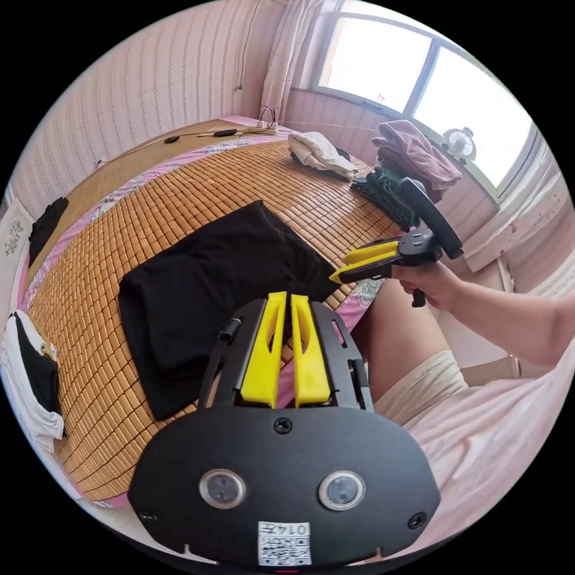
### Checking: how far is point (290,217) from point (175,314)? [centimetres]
35.7

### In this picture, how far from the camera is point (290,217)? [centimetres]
42.6

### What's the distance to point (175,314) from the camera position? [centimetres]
25.4

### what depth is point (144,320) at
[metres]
0.244

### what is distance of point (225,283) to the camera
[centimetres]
29.6

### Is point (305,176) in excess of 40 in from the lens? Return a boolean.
False

